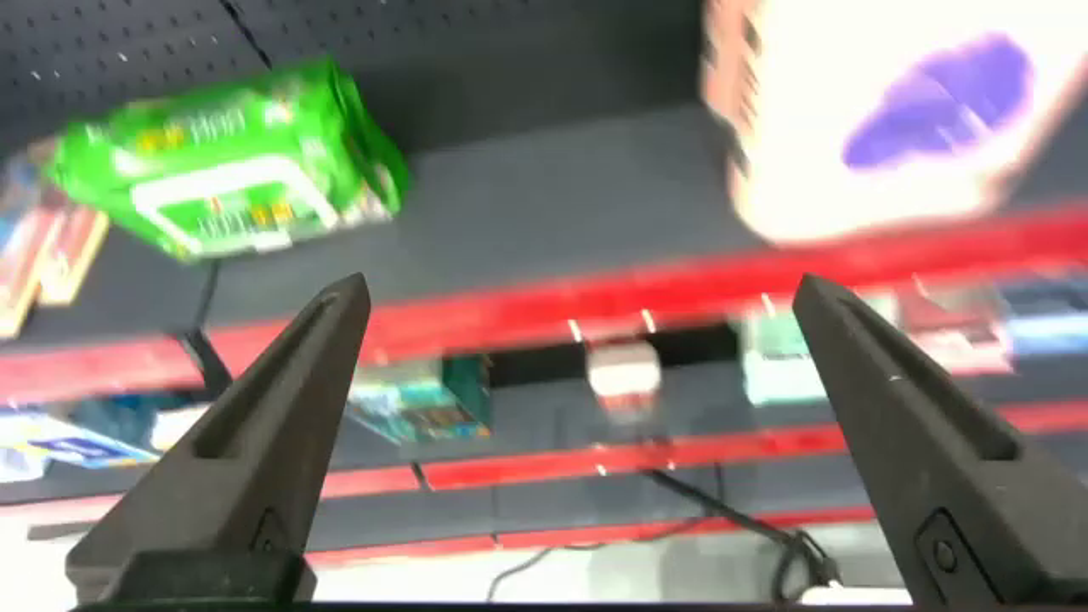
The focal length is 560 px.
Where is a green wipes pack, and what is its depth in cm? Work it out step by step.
Location: (243, 167)
Edges: (81, 203), (383, 135)
Span in pixels = √((383 − 81)² + (203 − 135)²) = 310 px
True span ≈ 20.1 cm
Distance from the camera = focal length × true span / span in pixels = 560 × 20.1 / 310 = 36.3 cm
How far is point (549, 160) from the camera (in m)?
0.414
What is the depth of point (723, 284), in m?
0.358
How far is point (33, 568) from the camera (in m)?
1.234
